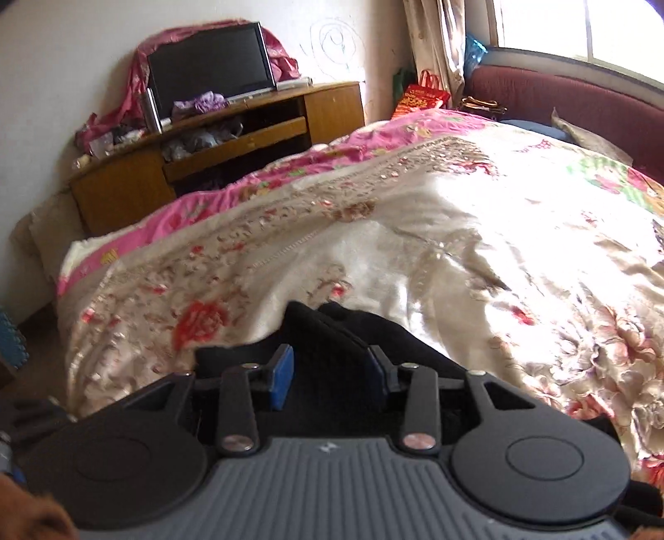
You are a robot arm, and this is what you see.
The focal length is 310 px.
In this photo, of the point at <138, 376> and the point at <500, 194>, the more distant one is the point at <500, 194>.
The distance of the point at <586, 333> from the point at <500, 194> is about thirty-two centimetres.
Looking at the point at <586, 333> and the point at <422, 255>, the one further back is the point at <422, 255>.
The point at <138, 376> and the point at <494, 95> are two hundred thirty-one centimetres apart.
Measured from the camera, the point at <414, 275> is thirty-six centimetres away.
The distance separating the point at <422, 255> and the point at <414, 275> is roughly four centimetres.
The estimated depth of the point at <494, 95> from the camera is one hundred sixty centimetres.
The point at <102, 359> appears at a camera distance of thirty centimetres.
